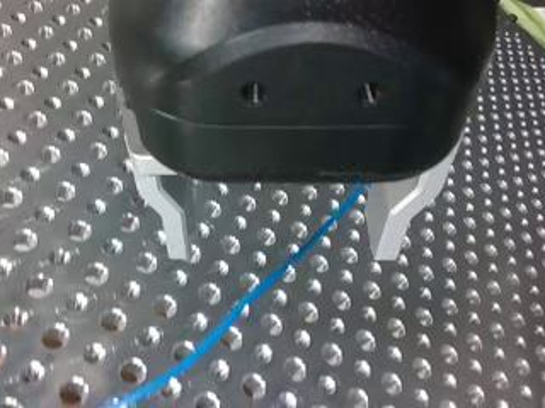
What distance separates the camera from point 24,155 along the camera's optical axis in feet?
0.68

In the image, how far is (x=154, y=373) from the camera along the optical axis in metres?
0.17

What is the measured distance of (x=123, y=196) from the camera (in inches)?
8.48

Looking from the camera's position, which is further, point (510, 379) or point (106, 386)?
point (510, 379)

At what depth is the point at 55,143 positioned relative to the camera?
21.7cm

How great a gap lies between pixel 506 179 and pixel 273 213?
7.83 inches

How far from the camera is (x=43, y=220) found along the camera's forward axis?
0.19 m

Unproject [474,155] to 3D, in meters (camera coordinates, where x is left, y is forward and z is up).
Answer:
(-0.138, 0.366, 0.033)

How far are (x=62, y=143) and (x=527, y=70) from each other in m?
0.45

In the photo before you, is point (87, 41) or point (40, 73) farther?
point (87, 41)

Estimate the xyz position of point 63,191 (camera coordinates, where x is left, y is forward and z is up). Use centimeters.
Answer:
(8.4, 20.5, 0.5)

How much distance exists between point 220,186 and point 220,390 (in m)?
0.10

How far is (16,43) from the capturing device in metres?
0.24

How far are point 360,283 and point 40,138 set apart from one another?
157 millimetres

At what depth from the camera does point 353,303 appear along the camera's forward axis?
23.5 centimetres

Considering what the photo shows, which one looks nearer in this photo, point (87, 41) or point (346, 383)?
point (346, 383)

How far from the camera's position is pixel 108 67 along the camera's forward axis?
10.27 inches

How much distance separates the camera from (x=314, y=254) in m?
0.24

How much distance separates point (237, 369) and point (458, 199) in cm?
19.5

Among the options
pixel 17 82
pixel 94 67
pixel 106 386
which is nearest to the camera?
pixel 106 386

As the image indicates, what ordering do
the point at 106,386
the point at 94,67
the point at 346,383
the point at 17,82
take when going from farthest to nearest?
the point at 94,67, the point at 17,82, the point at 346,383, the point at 106,386

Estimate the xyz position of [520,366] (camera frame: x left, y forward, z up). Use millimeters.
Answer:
(-123, 262, -81)

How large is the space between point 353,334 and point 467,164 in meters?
0.18
